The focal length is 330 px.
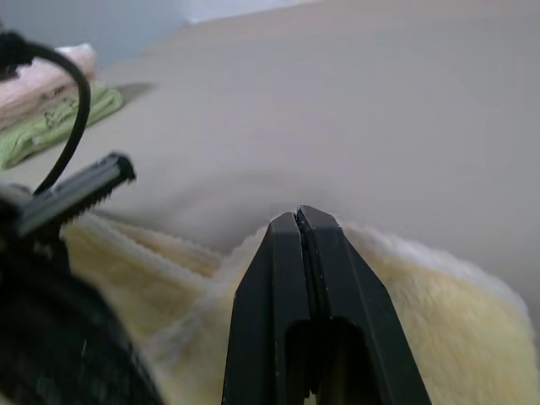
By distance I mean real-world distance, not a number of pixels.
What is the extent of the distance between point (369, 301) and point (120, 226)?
6.55 inches

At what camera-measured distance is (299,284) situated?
66 mm

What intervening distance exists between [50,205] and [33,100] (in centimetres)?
34.8

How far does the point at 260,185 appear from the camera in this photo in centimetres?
22.5

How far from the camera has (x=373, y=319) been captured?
2.37 inches

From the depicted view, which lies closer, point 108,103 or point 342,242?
point 342,242

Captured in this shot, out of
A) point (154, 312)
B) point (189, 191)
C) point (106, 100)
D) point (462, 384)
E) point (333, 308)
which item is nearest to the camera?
point (333, 308)

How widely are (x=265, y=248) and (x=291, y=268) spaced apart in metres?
0.01

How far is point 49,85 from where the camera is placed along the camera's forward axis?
1.336 ft

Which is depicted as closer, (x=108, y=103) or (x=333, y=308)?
(x=333, y=308)

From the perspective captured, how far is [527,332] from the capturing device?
9.4 centimetres

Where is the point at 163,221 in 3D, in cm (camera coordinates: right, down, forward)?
(-6.8, 1.4, 22.5)

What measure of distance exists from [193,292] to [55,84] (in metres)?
0.39

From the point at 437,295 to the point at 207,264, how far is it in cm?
10.6

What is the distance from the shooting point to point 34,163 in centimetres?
40.3

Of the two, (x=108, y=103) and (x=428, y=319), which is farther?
(x=108, y=103)

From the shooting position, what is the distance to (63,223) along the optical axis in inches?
5.80

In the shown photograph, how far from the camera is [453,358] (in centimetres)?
9.0

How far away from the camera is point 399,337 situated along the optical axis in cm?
5.9

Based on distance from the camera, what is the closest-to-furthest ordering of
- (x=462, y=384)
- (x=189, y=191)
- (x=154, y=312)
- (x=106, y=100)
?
(x=462, y=384) → (x=154, y=312) → (x=189, y=191) → (x=106, y=100)

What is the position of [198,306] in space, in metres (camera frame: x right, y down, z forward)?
(-0.027, 0.043, 0.136)

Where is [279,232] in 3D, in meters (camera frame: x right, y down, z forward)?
(0.004, 0.007, 0.079)

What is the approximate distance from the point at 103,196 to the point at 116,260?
38 millimetres
